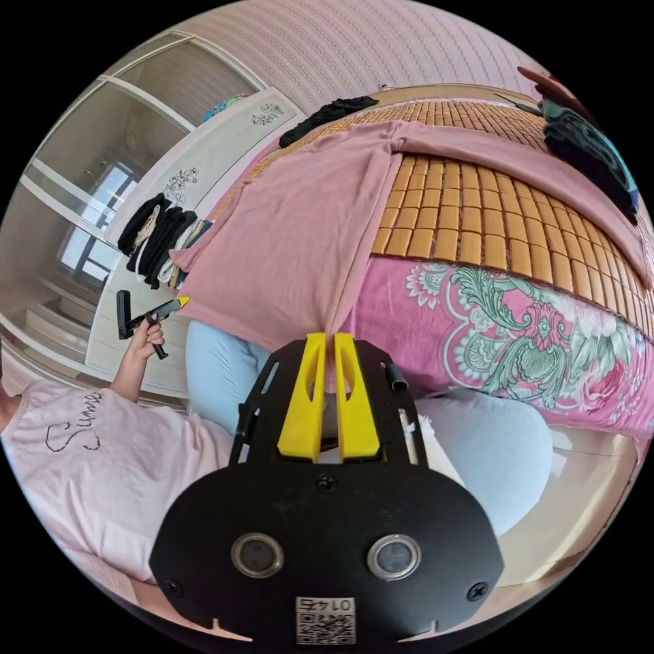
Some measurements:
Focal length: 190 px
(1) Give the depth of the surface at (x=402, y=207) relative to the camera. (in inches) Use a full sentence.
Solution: Seen from the camera, the surface at (x=402, y=207) lies at a depth of 8.3 in.
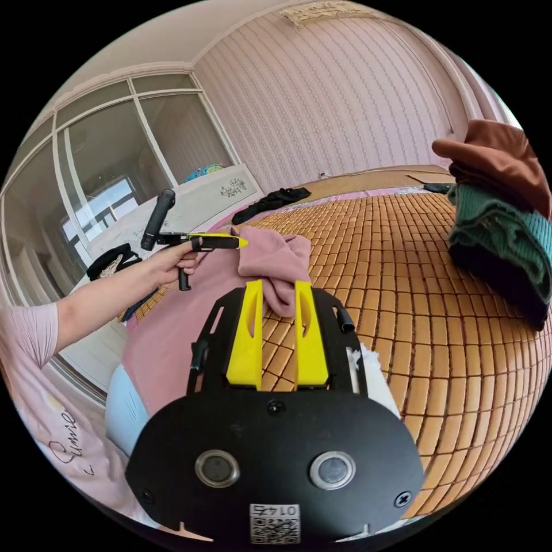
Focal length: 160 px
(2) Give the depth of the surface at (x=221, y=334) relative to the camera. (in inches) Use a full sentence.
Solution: Seen from the camera, the surface at (x=221, y=334) lies at a depth of 3.0 in.
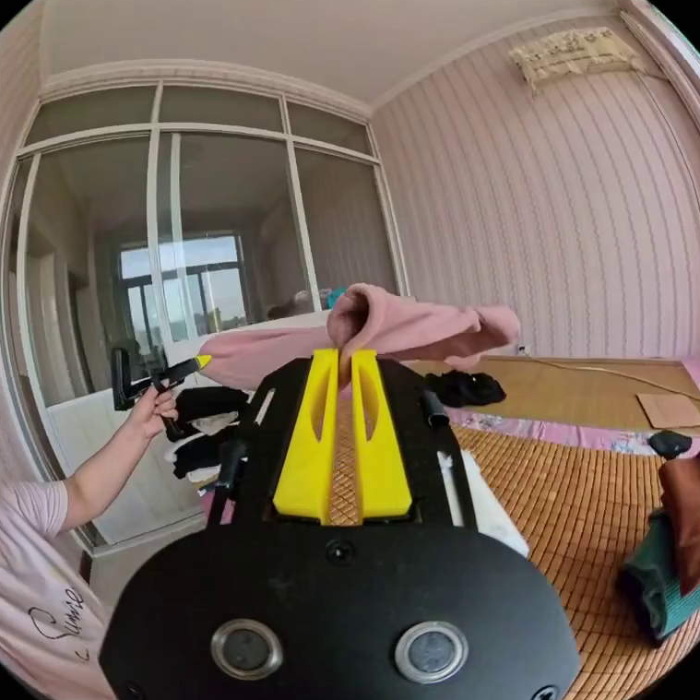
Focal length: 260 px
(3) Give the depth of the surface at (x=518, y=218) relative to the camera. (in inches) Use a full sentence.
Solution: Seen from the camera, the surface at (x=518, y=218) lies at a depth of 58.1 in.
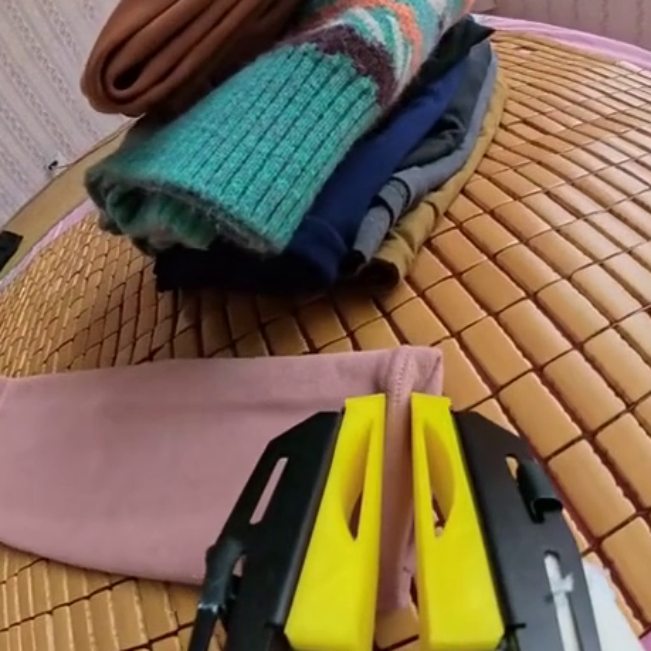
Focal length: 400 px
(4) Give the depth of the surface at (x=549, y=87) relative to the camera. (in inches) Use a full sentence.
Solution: Seen from the camera, the surface at (x=549, y=87) lies at a depth of 15.8 in.
